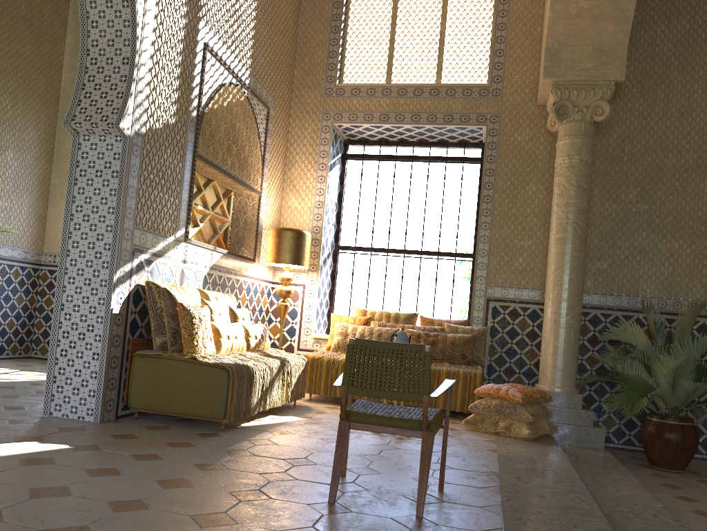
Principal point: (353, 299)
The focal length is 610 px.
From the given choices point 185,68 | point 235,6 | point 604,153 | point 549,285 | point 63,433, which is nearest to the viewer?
point 63,433

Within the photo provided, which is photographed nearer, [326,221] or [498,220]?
[498,220]

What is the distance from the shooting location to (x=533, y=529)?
4.26m

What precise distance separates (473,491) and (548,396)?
370 cm

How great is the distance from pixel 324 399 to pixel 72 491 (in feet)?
20.4

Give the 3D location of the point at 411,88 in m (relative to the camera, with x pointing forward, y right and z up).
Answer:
(11.11, 1.05, 3.84)

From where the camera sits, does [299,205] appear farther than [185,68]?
Yes

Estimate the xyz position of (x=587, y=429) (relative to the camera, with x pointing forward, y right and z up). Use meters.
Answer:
(8.95, 3.42, -1.90)

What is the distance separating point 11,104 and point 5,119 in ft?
1.16

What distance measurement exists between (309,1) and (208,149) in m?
4.94

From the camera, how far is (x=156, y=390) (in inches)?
268

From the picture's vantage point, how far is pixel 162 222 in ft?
24.6

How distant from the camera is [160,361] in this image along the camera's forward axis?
6812mm

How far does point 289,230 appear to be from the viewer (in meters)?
10.3

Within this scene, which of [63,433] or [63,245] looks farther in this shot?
[63,245]

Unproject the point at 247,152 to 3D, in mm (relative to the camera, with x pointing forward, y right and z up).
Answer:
(9774, -1695, 2351)

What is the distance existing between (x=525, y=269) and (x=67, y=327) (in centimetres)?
723

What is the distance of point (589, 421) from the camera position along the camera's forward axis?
9.09m

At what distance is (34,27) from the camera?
11915mm

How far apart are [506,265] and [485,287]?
1.76 ft

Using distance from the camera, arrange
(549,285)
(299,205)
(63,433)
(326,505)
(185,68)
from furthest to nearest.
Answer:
(299,205) → (549,285) → (185,68) → (63,433) → (326,505)

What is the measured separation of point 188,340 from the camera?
6.89 m

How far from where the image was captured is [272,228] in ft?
34.3
